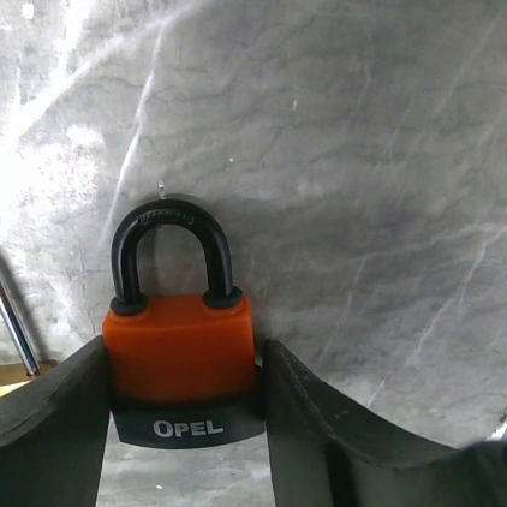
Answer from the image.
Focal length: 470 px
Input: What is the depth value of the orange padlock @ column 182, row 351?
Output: Approximately 5.1 in.
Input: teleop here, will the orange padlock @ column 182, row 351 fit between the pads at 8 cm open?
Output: Yes.
